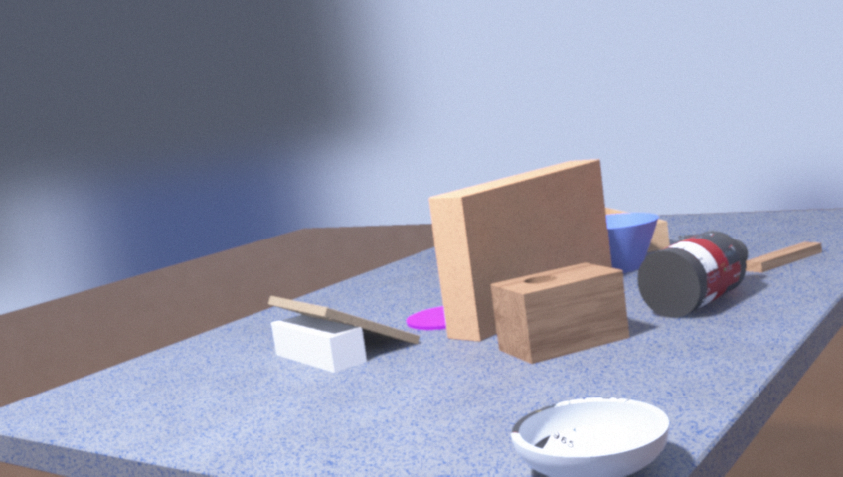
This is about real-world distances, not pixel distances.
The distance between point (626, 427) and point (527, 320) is 21.1 cm.
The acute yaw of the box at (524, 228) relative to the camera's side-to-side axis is 48°.
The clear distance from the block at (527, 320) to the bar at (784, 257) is 24.3 cm.
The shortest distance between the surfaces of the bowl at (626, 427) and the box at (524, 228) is 28.1 cm.
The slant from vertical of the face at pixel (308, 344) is 0°.
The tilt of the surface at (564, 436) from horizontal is 38°.
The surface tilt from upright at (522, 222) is 0°.
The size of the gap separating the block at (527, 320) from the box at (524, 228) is 4.0 cm.
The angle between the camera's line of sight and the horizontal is 9°.
